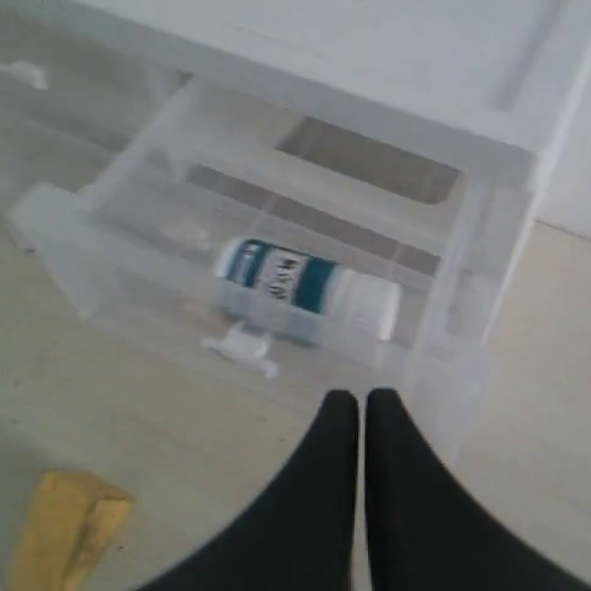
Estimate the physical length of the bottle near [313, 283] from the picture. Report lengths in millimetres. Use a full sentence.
The true length of the bottle near [313, 283], not its pixel size, is 75 millimetres.

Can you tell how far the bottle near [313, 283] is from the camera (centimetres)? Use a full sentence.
In this image, the depth of the bottle near [313, 283] is roughly 23.3 centimetres.

